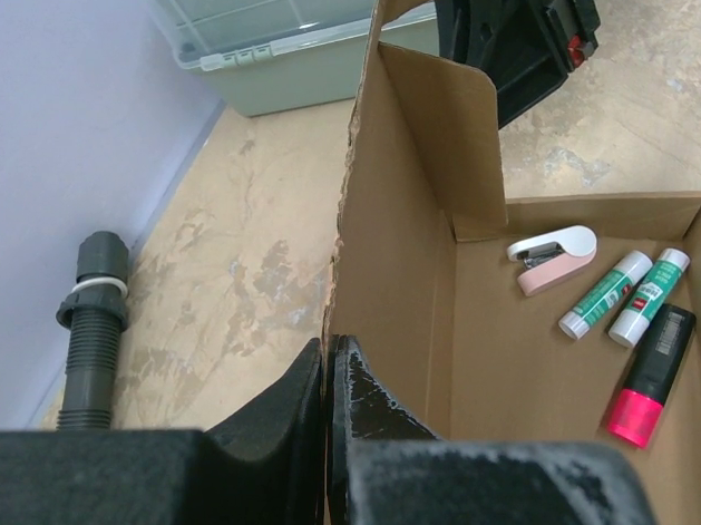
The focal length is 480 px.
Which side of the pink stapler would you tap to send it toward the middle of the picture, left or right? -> right
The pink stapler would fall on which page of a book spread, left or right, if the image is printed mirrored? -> left
